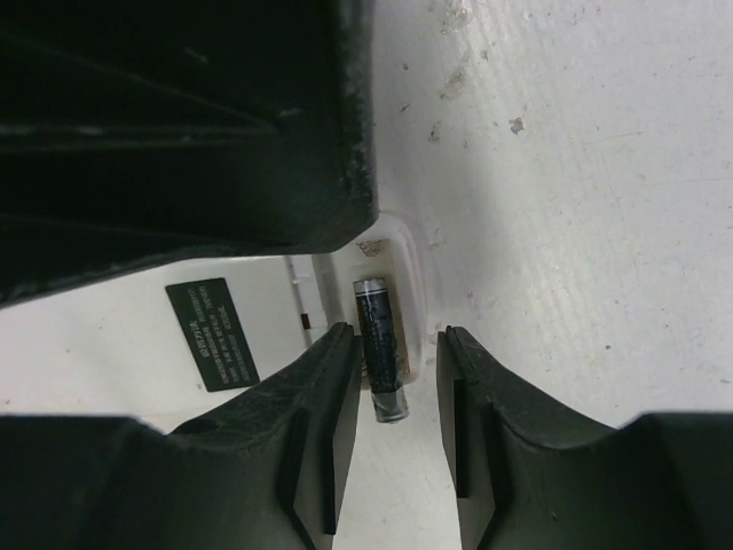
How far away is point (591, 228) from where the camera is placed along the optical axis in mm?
144

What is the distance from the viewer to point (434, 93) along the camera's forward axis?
131 mm

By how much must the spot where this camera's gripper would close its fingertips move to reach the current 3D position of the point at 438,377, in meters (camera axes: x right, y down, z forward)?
(0.014, 0.016, 0.014)

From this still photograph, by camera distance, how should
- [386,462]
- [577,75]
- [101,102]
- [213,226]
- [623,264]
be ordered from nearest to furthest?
[101,102] → [213,226] → [577,75] → [623,264] → [386,462]

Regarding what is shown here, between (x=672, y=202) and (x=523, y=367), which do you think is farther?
(x=523, y=367)

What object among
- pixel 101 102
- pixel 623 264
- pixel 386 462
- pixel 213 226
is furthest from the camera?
pixel 386 462

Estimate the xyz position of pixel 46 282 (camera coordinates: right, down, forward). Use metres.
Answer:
(-0.031, 0.001, 0.051)

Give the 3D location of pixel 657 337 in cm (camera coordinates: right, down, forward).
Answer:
(9.8, 2.1, 15.9)

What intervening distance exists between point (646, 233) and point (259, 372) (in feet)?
0.406

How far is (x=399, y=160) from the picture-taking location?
0.458 ft

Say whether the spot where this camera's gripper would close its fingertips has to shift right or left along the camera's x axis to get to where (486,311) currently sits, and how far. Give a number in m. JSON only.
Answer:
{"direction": "right", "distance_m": 0.029}

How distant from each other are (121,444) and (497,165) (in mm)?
124

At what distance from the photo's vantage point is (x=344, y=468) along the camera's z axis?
125mm

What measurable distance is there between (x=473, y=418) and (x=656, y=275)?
10.1 cm

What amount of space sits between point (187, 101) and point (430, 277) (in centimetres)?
11.7

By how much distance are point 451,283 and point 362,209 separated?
3.47 inches

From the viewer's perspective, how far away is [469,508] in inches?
3.68

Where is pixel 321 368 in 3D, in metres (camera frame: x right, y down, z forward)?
(-0.009, 0.020, 0.106)

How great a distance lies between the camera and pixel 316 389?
0.096 metres

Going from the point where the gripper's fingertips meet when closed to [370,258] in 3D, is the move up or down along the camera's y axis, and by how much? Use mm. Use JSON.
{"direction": "up", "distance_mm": 23}

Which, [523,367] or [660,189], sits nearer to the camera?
[660,189]

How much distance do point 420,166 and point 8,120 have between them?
0.111 metres

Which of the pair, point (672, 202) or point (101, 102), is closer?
point (101, 102)

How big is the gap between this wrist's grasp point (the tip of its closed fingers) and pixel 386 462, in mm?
66

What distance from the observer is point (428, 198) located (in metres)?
0.143

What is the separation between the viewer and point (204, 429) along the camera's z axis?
0.243 feet

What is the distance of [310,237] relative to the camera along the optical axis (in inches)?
2.91
